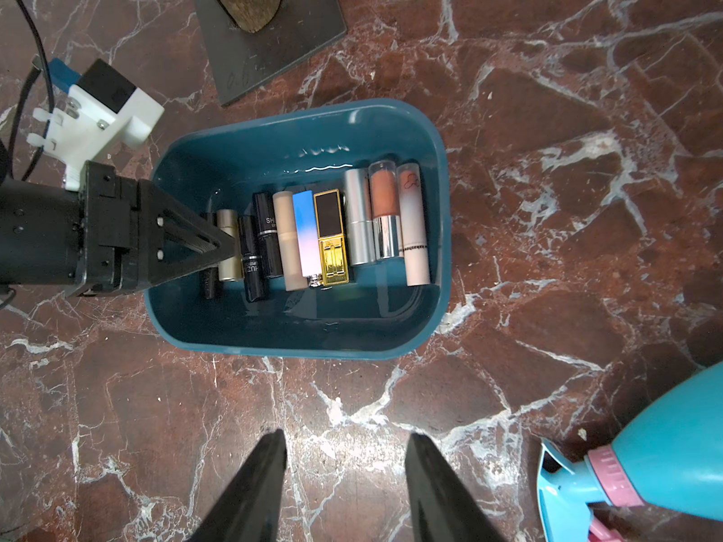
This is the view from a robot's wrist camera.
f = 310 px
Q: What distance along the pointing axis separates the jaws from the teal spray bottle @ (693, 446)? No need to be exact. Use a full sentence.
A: To be level with the teal spray bottle @ (693, 446), the gripper must still advance 5 centimetres.
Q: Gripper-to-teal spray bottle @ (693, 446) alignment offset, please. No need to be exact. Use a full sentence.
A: To face the teal spray bottle @ (693, 446) head-on, the hand should translate 19 centimetres right and 7 centimetres down.
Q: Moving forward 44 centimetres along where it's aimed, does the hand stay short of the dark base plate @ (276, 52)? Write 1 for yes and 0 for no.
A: 0
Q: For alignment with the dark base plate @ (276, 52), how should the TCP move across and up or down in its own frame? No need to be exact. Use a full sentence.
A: The sideways and vertical offset from the gripper's axis to the dark base plate @ (276, 52) is 7 centimetres left and 13 centimetres up.
